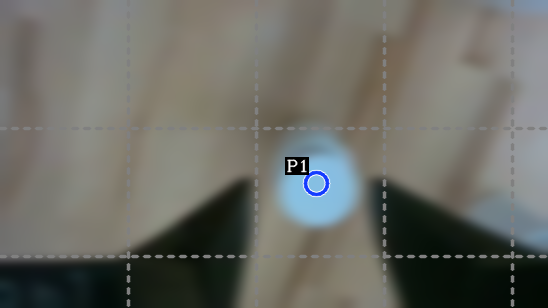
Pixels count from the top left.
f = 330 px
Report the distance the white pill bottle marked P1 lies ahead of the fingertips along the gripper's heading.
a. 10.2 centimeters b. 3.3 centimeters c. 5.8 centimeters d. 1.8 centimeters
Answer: b
